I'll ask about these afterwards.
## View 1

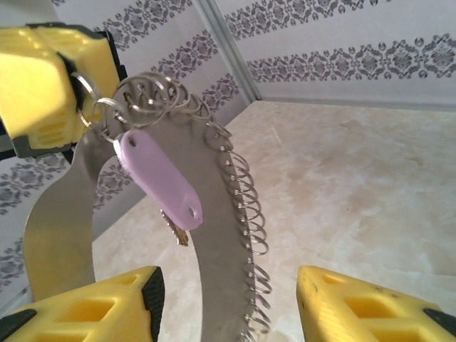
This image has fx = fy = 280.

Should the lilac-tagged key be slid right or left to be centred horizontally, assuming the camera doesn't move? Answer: Right.
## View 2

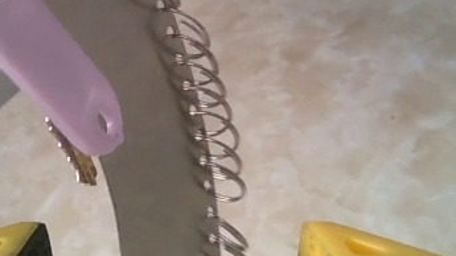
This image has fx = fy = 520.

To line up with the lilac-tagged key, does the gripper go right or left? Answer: Left.
